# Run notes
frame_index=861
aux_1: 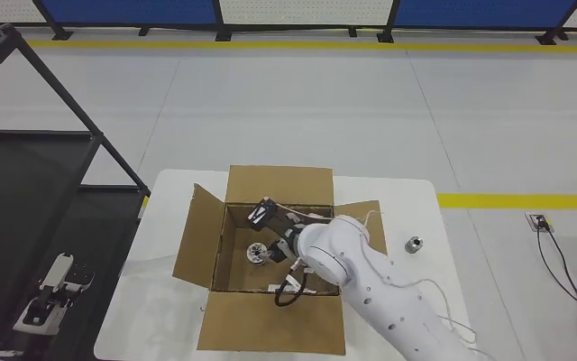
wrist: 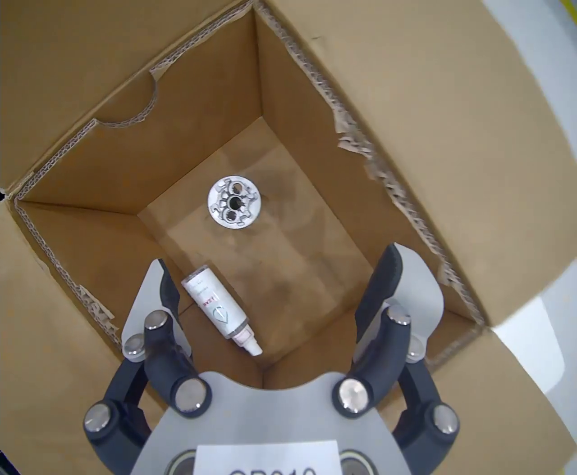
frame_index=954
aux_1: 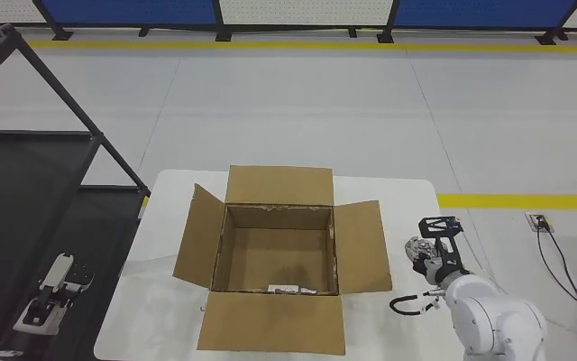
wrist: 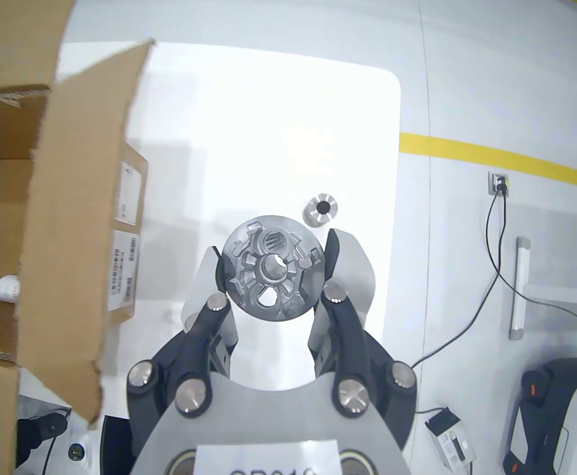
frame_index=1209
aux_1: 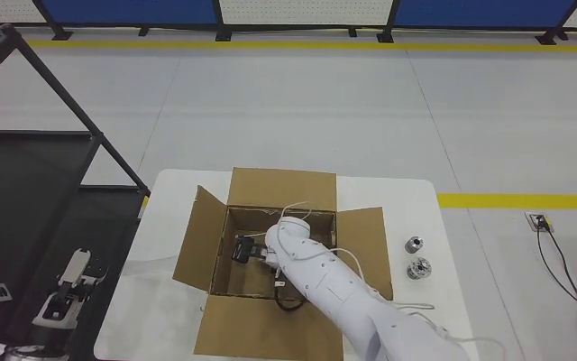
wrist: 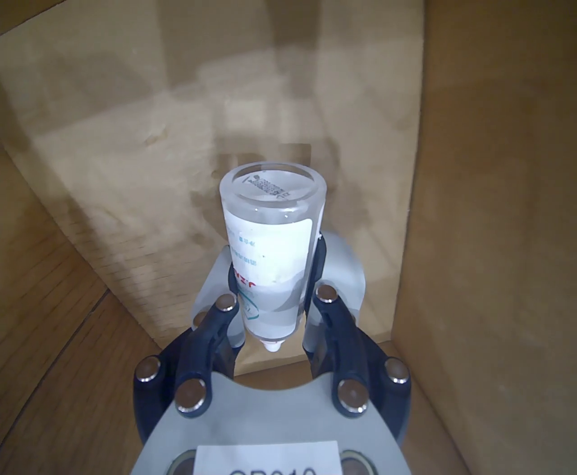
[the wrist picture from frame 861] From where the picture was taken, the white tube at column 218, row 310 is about 27.2 cm away.
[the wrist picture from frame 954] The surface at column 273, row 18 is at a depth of 101.0 cm.
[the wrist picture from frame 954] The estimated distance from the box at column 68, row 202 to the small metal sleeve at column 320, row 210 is 24.2 cm.
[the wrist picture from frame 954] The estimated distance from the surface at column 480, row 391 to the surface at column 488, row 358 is 14.4 cm.
